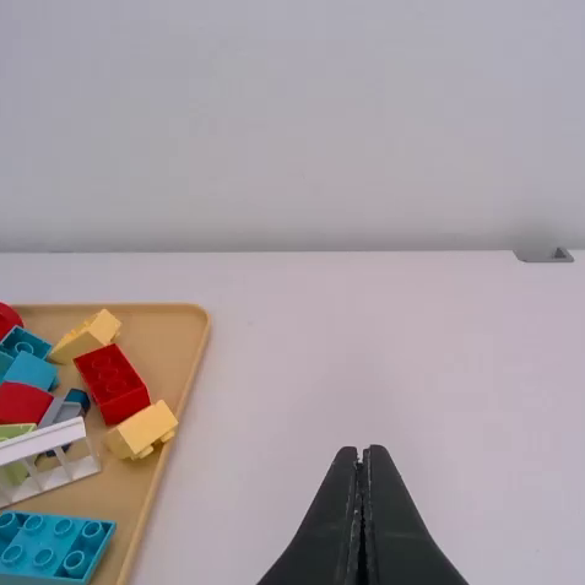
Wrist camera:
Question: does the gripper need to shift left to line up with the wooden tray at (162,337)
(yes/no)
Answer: Yes

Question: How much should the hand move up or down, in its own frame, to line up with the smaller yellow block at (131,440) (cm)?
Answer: 13.0 down

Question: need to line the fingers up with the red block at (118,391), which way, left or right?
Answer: left

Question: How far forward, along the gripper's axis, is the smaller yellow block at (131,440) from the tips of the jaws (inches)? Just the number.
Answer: 5.9

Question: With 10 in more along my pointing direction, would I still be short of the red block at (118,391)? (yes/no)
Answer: No

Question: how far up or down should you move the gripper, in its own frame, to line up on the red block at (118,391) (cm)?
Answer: 13.1 down

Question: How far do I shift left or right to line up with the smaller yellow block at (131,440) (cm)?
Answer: 13.5 left

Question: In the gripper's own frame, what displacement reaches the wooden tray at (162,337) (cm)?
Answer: 17.1 left, 14.2 down, 29.1 forward

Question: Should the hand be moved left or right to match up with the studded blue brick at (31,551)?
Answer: left

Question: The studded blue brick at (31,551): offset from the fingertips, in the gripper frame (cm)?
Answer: 16.5 left, 14.8 down, 9.0 forward

